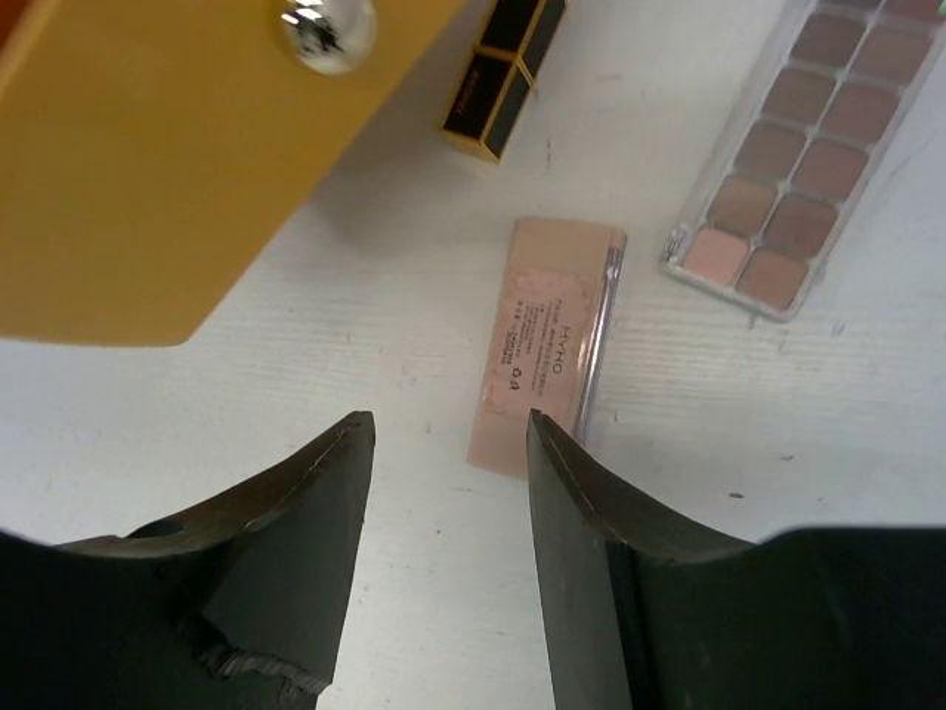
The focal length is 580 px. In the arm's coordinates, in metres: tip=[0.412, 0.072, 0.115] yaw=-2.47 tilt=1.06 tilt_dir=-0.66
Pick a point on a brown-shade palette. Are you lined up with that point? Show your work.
Brown-shade palette: pixel (779, 191)
Where the gripper would land, going straight down: (550, 431)
Offset right in the image ≈ 0.088 m
Offset up in the image ≈ 0.086 m
Image right, in the arm's axes = (cos(yaw), sin(yaw)) = (cos(-2.47), sin(-2.47)) = (-0.783, -0.622)
Image up, in the arm's axes = (-sin(yaw), cos(yaw)) = (0.622, -0.783)
Move = offset right × image right + offset up × image up = 0.088 × (-0.783, -0.622) + 0.086 × (0.622, -0.783) = (-0.015, -0.122) m
New position = tip + move = (0.412, 0.072) + (-0.015, -0.122) = (0.397, -0.050) m
Distance to move = √((-0.015)² + (-0.122)²) = 0.123 m
Lined up (within 0.02 m)? 0.123 ≥ 0.02, so no
